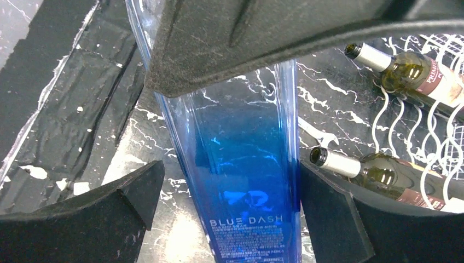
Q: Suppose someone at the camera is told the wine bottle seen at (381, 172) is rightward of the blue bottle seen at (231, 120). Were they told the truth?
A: yes
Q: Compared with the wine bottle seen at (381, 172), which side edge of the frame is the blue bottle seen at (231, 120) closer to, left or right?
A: left
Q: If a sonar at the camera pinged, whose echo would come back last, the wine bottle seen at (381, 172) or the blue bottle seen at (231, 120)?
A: the wine bottle
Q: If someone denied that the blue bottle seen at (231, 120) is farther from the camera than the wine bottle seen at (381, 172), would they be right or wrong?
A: right
